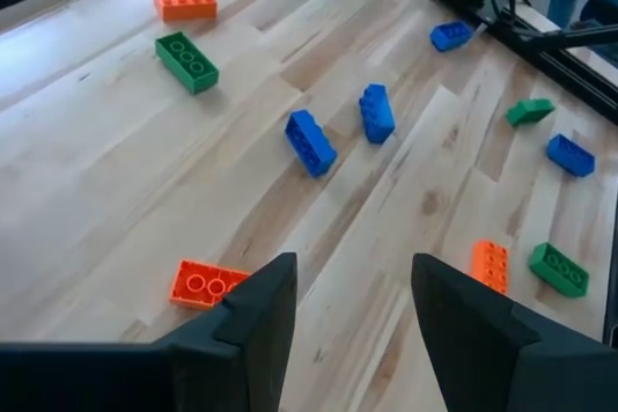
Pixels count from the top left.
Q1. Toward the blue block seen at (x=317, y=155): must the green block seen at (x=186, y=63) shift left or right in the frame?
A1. right

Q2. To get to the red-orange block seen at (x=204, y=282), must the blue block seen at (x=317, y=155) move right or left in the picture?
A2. left

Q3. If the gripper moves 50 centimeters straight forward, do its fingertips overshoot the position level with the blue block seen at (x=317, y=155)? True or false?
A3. true

